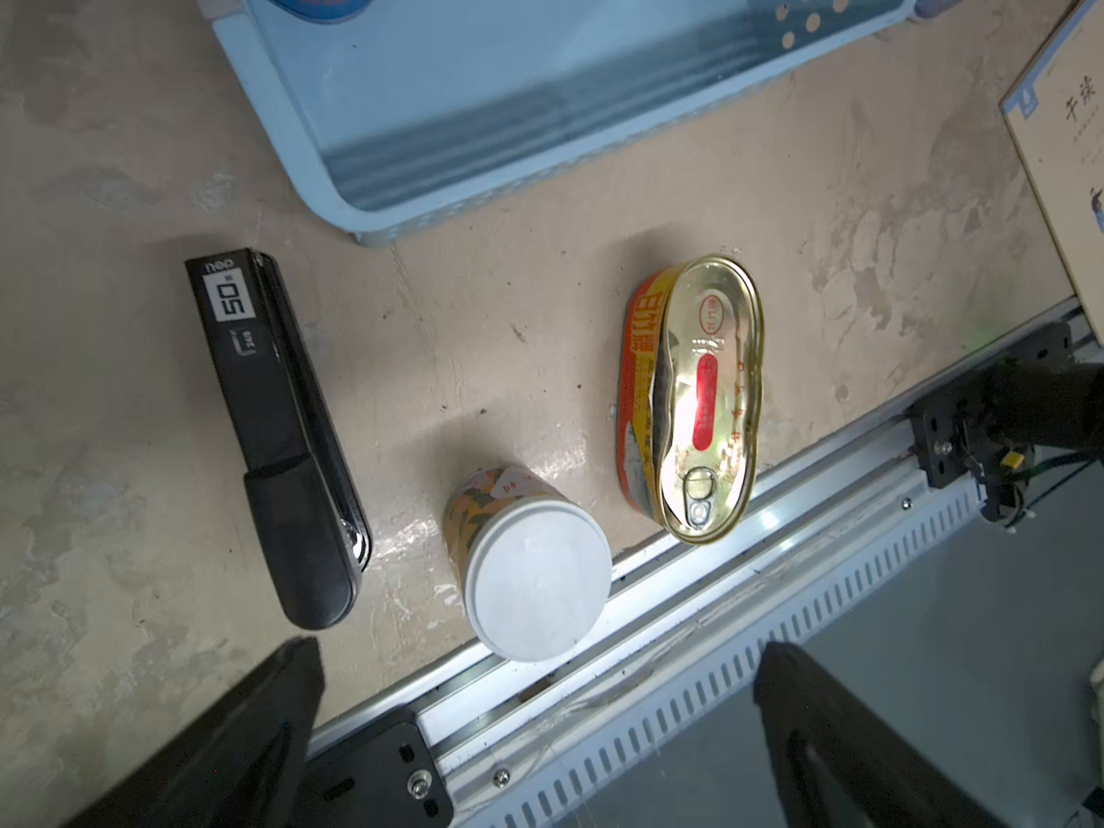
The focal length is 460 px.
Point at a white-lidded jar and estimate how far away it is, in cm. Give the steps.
Position in the image: (530, 550)
Edges: (459, 580), (605, 538)
Size in the image = √((605 − 459)² + (580 − 538)²) = 152 px
Physical size ≈ 6.3 cm
Distance from the camera = focal length × physical size / size in the image = 460 × 6.3 / 152 = 19.1 cm
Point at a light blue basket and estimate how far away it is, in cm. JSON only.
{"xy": [429, 105], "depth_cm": 22.6}
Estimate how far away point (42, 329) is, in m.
0.188
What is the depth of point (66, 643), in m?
0.200
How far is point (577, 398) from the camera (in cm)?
27.0
